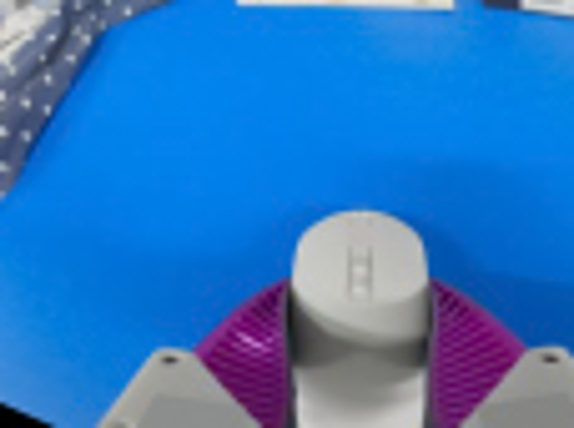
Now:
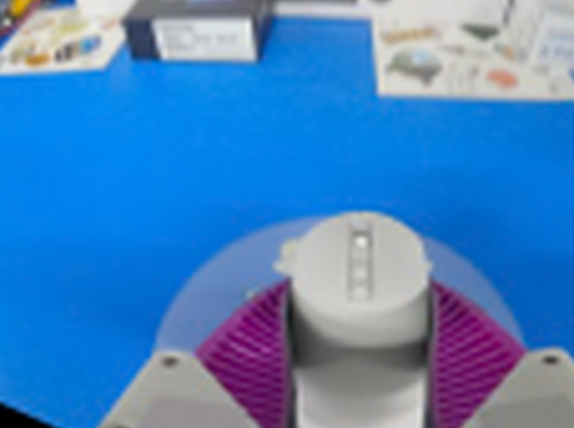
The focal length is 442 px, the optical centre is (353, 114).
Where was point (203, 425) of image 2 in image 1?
on the gripper
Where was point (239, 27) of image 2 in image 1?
out of view
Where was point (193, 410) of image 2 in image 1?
on the gripper
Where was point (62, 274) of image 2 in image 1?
[565, 244]
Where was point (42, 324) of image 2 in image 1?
[565, 314]
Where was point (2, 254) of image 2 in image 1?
[448, 236]
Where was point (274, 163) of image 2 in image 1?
out of view
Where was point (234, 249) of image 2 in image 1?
out of view
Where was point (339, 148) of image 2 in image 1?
out of view
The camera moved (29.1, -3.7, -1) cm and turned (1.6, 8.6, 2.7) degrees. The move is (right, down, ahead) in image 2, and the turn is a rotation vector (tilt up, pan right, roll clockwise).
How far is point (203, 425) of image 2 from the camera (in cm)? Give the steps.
Same point in image 1: it moves with the camera, so can't triangulate
Depth by eye ≈ 7.0 cm
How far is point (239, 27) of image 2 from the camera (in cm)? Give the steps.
Same point in image 1: out of view, so can't triangulate
Depth by eye ≈ 39.7 cm
